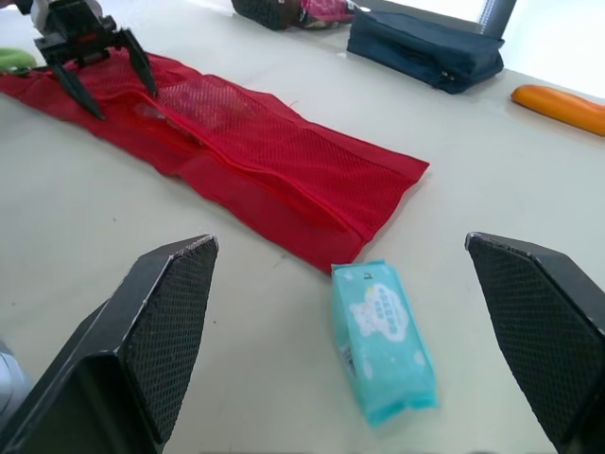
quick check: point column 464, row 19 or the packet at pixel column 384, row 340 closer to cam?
It's the packet at pixel column 384, row 340.
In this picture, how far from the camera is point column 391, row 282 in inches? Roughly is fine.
Somewhere near 9 in.
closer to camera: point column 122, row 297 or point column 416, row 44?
Point column 122, row 297 is in front.
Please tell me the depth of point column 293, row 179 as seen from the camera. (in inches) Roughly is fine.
Its depth is about 13 in.
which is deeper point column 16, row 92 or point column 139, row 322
The more distant is point column 16, row 92.
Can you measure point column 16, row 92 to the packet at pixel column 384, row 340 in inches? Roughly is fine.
It's about 18 in.
